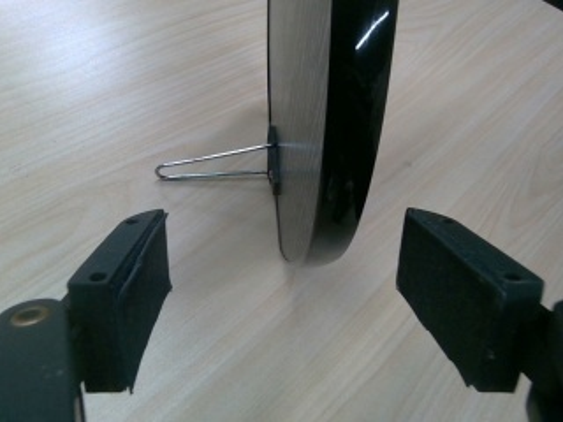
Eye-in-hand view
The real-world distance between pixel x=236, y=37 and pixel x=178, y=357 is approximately 268 millimetres.
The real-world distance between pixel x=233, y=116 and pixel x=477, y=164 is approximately 192 millimetres.
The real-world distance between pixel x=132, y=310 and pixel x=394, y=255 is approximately 195 millimetres.
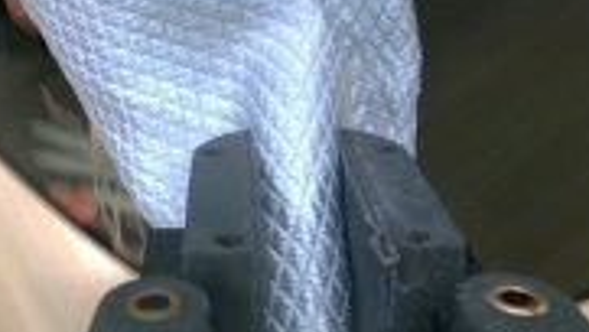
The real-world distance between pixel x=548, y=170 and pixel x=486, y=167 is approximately 13 millimetres.
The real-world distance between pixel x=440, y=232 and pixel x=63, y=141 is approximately 110 millimetres.
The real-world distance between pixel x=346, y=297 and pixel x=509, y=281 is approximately 23 millimetres.
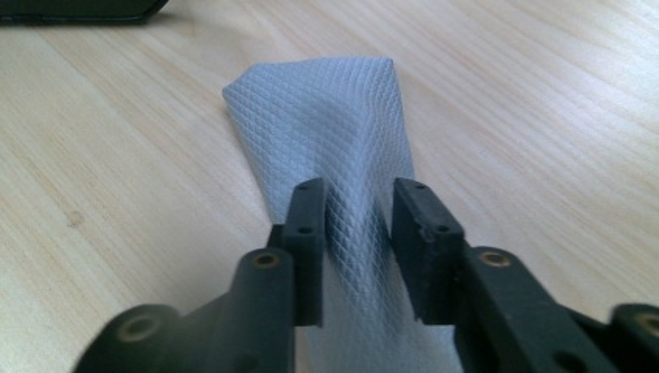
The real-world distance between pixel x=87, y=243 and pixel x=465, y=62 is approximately 176 millimetres.
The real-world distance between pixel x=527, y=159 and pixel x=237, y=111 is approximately 122 millimetres.
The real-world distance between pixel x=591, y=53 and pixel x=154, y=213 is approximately 216 millimetres.
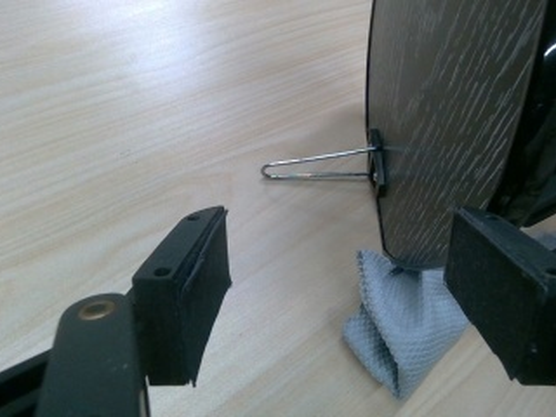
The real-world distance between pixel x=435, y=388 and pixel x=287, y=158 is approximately 157 millimetres.
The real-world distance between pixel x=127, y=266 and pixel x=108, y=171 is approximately 64 millimetres.
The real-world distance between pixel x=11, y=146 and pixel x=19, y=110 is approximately 30 millimetres.
